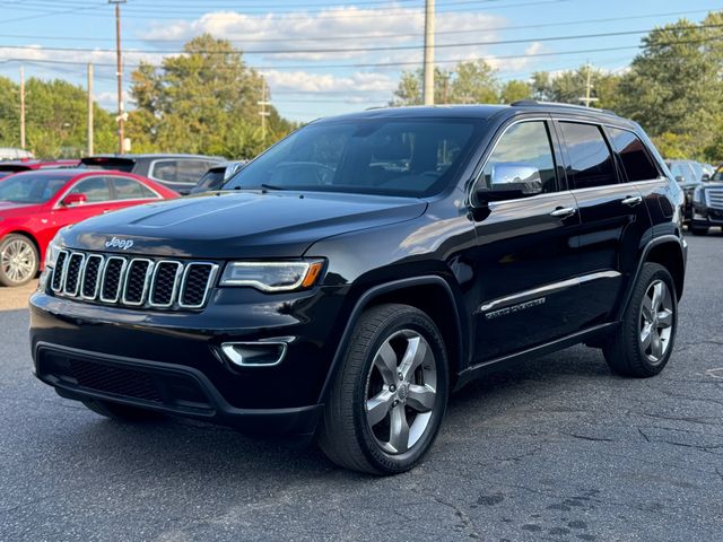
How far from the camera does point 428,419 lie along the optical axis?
4.40 metres

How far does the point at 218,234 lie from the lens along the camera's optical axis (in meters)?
3.88

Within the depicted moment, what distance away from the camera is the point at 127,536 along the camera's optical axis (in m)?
3.56

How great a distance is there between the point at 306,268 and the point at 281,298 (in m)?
0.17

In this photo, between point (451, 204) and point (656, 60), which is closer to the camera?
point (451, 204)

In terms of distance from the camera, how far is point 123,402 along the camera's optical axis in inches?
157

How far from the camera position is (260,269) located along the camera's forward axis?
12.3 ft

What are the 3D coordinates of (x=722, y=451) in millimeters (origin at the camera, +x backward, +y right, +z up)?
(-4727, 1896, -947)

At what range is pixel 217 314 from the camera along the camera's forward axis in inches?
145

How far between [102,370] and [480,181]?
7.06 ft

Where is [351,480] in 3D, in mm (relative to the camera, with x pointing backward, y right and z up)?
(-4223, -45, -984)

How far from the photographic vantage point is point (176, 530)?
3.63 m

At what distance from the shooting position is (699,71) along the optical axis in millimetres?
70375

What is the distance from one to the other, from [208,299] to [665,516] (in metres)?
2.14

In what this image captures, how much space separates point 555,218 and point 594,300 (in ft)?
2.47

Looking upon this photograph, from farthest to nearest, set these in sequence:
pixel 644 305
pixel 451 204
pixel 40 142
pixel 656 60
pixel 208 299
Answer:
pixel 656 60 → pixel 40 142 → pixel 644 305 → pixel 451 204 → pixel 208 299

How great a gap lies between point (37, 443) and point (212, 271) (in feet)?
5.77

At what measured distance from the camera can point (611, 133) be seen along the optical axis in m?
6.18

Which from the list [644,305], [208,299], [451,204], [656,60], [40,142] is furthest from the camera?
[656,60]

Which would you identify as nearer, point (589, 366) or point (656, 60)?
point (589, 366)

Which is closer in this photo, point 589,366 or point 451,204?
point 451,204

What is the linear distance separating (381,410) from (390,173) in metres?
1.43

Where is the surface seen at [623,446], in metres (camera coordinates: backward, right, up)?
(-4.77, 1.39, -0.93)
